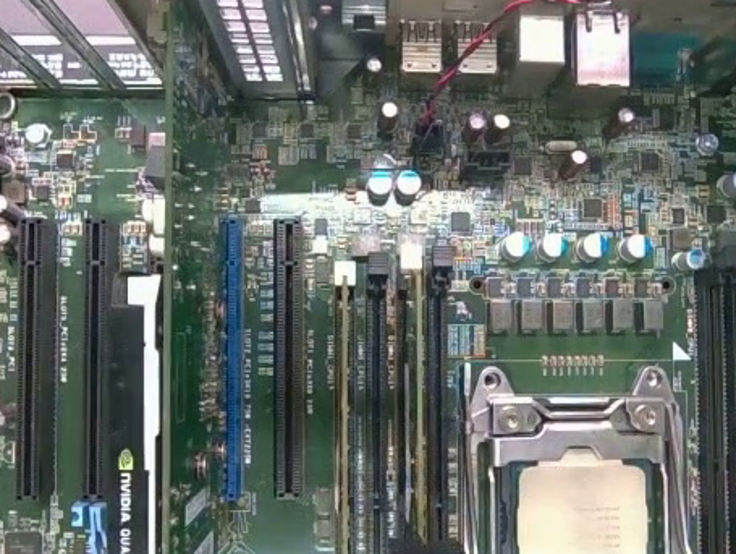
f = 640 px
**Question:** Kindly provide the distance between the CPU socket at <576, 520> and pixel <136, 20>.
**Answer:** 196mm

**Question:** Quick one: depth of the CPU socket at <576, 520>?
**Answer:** 202mm

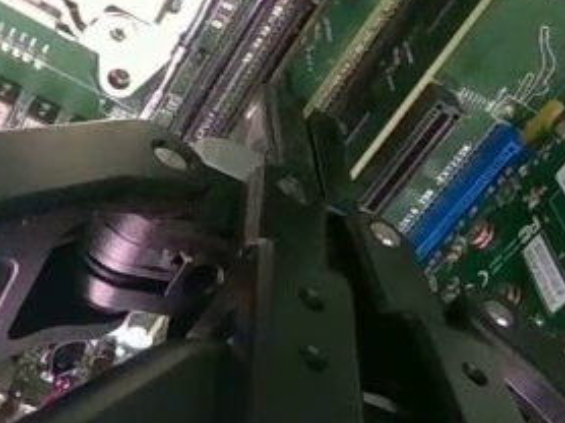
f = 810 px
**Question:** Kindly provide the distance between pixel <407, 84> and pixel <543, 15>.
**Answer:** 39mm

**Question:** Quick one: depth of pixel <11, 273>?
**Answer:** 98mm

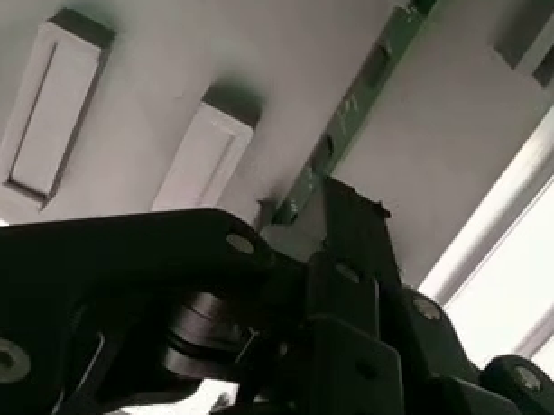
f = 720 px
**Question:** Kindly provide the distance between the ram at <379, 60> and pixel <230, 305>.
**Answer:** 110mm

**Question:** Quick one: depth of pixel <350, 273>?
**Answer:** 130mm

